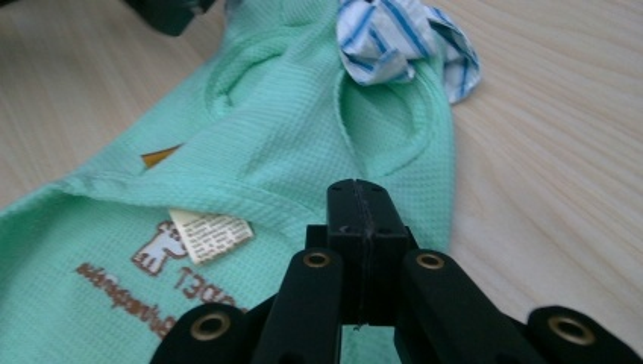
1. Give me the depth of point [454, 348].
~47 mm
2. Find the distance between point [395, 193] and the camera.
~134 mm
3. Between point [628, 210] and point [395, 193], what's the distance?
~97 mm
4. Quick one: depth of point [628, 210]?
~135 mm
